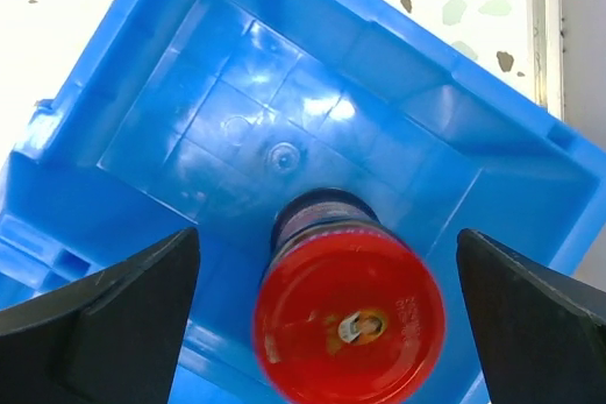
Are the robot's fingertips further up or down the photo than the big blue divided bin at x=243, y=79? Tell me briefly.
In the photo, the robot's fingertips appear further down.
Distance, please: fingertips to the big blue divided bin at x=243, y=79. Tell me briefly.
The big blue divided bin at x=243, y=79 is 15.7 centimeters away.
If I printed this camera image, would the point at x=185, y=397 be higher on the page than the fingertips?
No.
